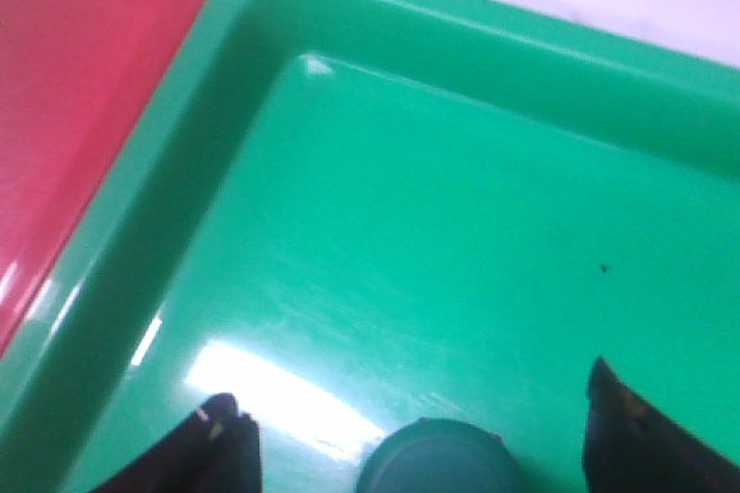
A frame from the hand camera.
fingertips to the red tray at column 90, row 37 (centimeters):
24.0
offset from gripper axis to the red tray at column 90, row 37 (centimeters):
left 13.7 and up 6.6
